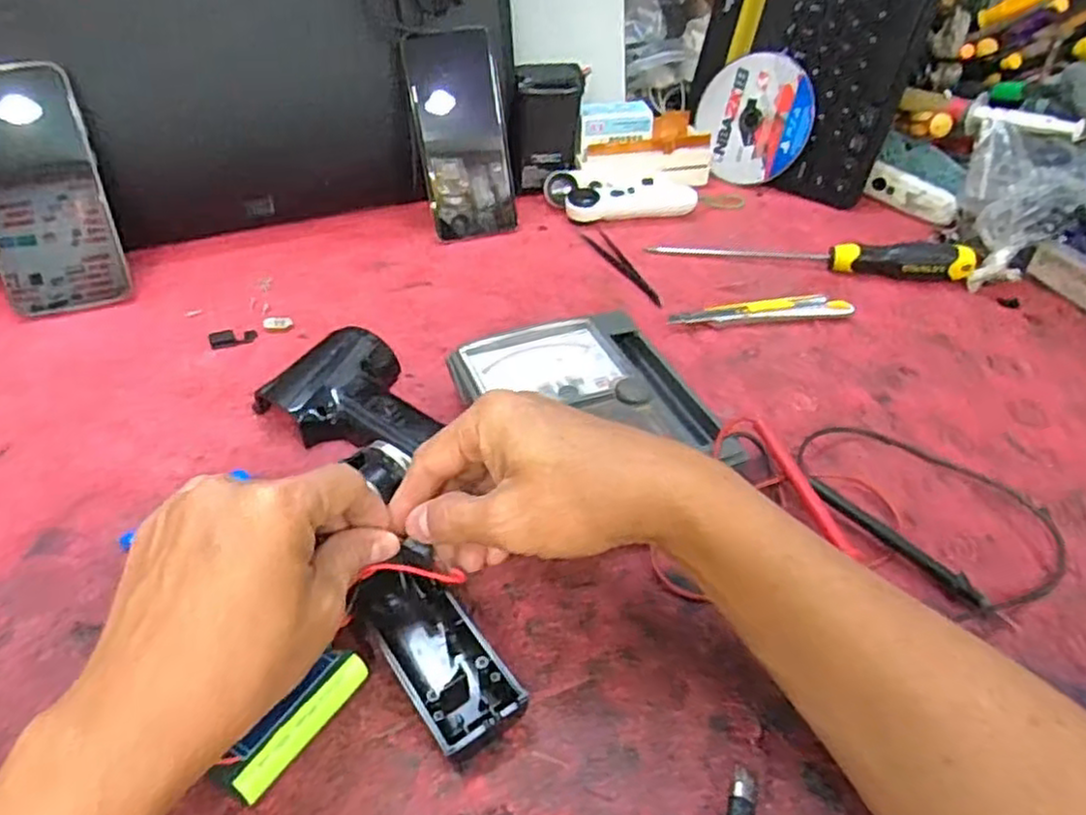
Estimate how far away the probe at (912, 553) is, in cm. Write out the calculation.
Edges: (811, 476), (993, 611)
Real span parallel to the image plane: about 11.6 cm
Span in the image = sqrt((993 - 811)^2 + (611 - 476)^2) = 227 px
Focal length: about 720 px
Distance = focal length * real span / span in the image = 720 * 11.6 / 227 = 36.8 cm
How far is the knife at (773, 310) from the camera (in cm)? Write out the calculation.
Edges: (670, 316), (853, 304)
Real span parallel to the image plane: about 13.4 cm
Span in the image = sqrt((853 - 670)^2 + (316 - 304)^2) = 183 px
Distance = focal length * real span / span in the image = 720 * 13.4 / 183 = 52.7 cm
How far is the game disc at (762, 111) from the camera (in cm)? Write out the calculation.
Edges: (755, 52), (755, 185)
Real span parallel to the image plane: about 12.7 cm
Span in the image = 185 - 52 = 133 px
Distance = focal length * real span / span in the image = 720 * 12.7 / 133 = 68.8 cm
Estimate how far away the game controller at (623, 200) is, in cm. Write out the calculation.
Edges: (564, 204), (698, 194)
Real span parallel to the image plane: about 12.0 cm
Span in the image = sqrt((698 - 564)^2 + (204 - 194)^2) = 134 px
Distance = focal length * real span / span in the image = 720 * 12.0 / 134 = 64.5 cm
